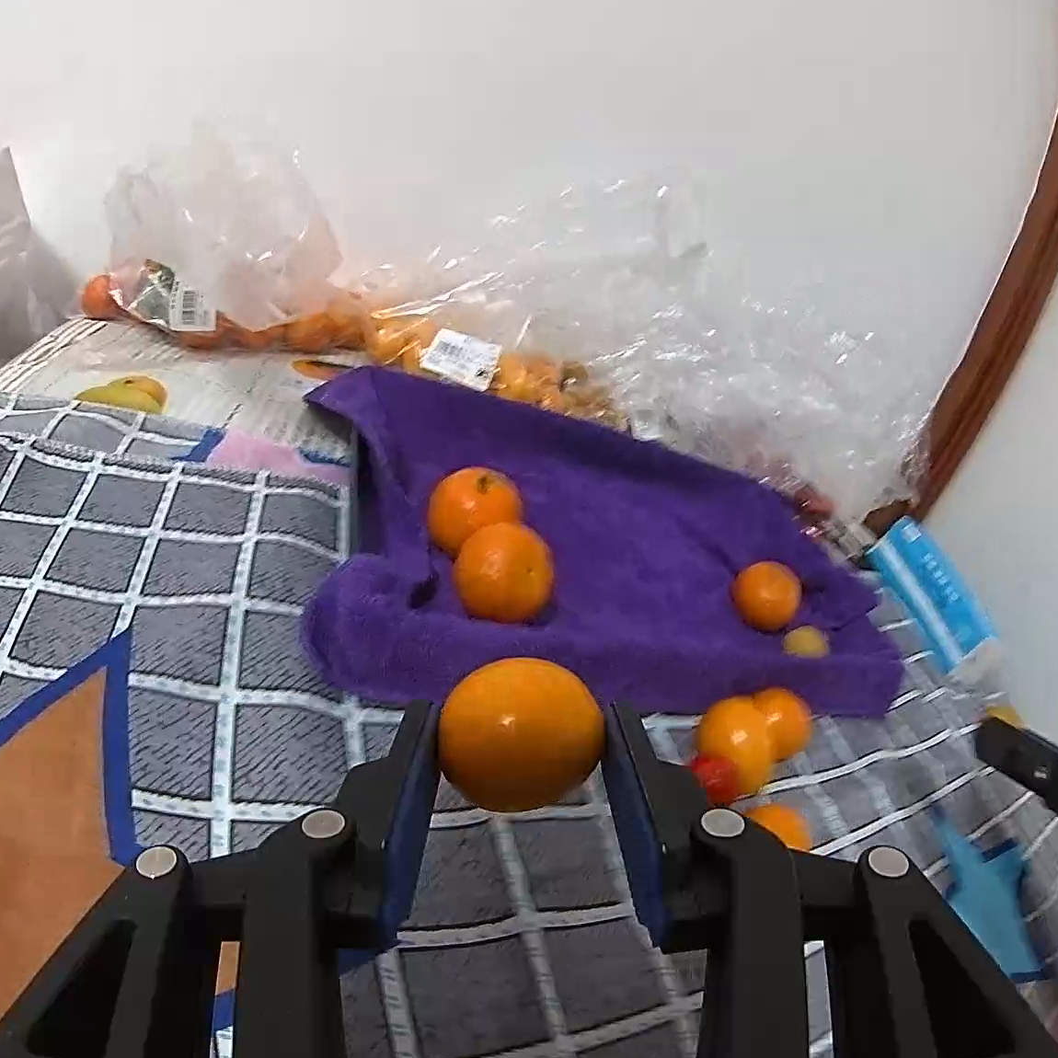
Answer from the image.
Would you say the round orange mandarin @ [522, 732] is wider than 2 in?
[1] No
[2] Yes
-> 1
